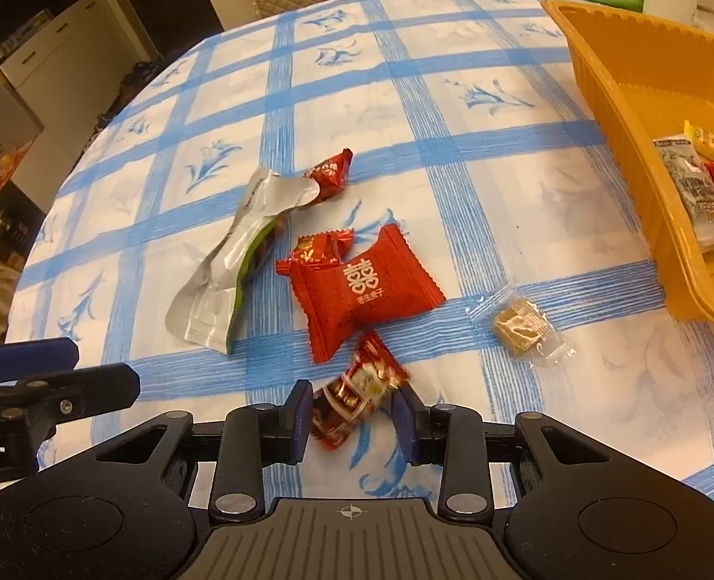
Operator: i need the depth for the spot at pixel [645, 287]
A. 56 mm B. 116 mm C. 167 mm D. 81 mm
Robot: C.
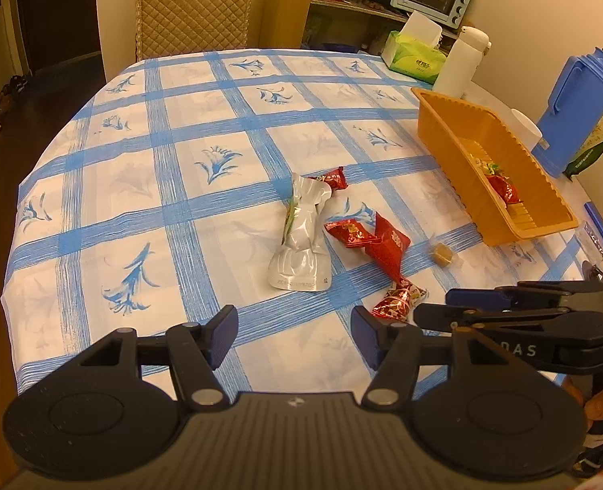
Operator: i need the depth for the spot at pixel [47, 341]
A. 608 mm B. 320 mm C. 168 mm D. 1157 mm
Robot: C.
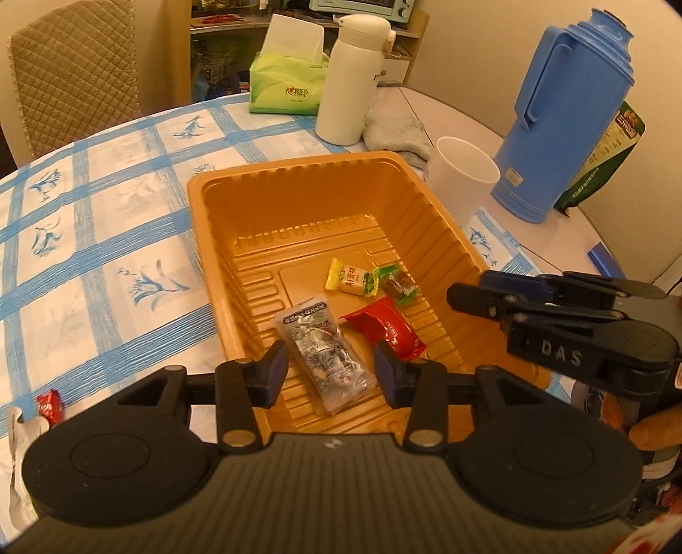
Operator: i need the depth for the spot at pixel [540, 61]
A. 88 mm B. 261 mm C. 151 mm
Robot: B.
